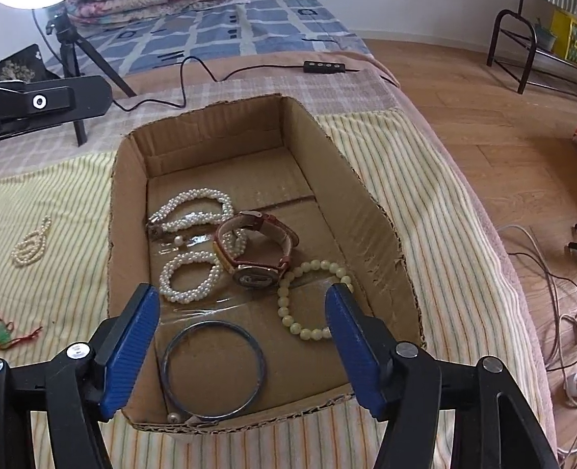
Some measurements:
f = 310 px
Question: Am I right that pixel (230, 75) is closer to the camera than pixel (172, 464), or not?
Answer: No

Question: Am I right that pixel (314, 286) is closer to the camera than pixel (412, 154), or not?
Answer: Yes

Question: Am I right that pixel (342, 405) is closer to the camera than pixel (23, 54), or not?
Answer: Yes

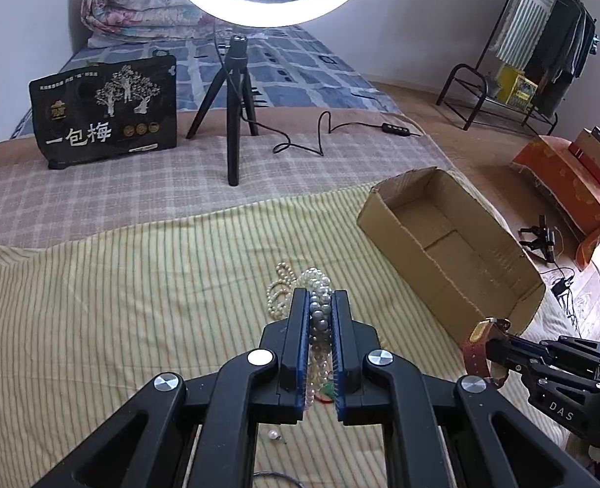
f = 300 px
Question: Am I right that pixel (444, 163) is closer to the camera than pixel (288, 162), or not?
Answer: No

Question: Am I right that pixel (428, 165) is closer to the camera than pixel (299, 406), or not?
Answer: No

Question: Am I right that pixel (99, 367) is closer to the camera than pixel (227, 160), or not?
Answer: Yes

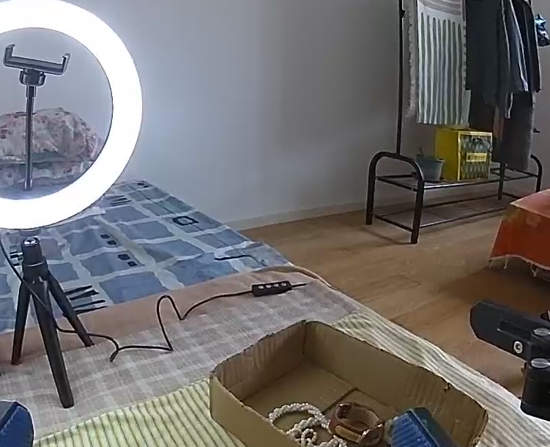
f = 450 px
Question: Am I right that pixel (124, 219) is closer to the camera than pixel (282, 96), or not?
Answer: Yes

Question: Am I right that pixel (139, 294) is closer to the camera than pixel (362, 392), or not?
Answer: No

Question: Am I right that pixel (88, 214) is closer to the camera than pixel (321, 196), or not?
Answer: Yes

